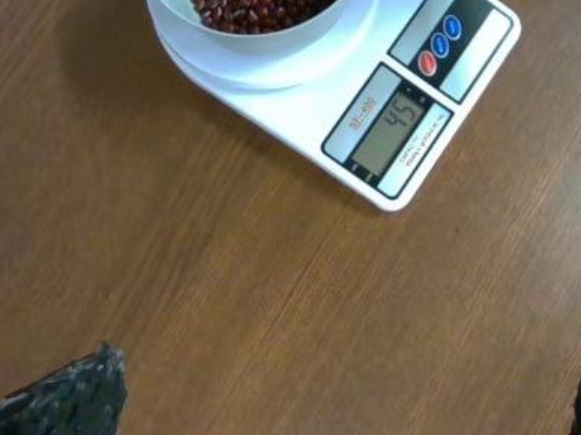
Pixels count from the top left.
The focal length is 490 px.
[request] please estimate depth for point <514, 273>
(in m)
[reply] 0.285 metres
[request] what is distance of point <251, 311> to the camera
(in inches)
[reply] 12.0 inches
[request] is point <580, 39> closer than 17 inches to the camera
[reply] Yes
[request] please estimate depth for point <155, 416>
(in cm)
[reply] 30.4 centimetres
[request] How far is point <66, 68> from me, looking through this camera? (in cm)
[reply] 34.7 centimetres
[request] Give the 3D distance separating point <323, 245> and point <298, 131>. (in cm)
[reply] 7.1 centimetres
